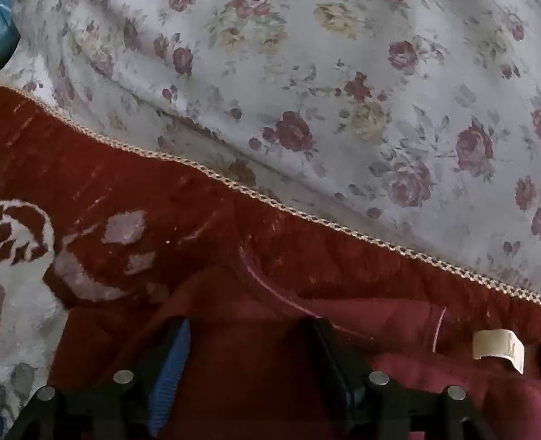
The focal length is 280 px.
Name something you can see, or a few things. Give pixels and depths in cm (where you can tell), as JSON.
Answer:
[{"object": "dark red garment", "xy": [254, 437]}, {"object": "rose-print sheet", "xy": [344, 76], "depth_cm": 13.7}]

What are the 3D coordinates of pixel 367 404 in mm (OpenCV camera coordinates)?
(30, 52, 64)

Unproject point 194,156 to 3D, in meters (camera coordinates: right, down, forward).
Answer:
(-0.058, -0.051, 0.207)

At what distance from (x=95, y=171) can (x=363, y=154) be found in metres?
0.217

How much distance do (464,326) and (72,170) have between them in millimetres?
330

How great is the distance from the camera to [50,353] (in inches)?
3.99

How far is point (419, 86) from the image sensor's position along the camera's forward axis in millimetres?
122

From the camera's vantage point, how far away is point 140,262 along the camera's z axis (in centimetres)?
14.9

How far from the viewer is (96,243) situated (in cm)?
14.6

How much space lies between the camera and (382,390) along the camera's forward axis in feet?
0.214

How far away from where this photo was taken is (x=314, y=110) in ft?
0.499

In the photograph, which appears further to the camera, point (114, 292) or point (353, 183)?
point (353, 183)

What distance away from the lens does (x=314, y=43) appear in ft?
0.445

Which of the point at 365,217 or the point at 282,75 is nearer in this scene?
the point at 282,75

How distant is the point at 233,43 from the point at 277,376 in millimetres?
186

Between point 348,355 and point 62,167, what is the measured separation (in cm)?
27.7

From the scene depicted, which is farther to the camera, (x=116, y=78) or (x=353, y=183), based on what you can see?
(x=116, y=78)

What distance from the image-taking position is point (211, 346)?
0.104 m
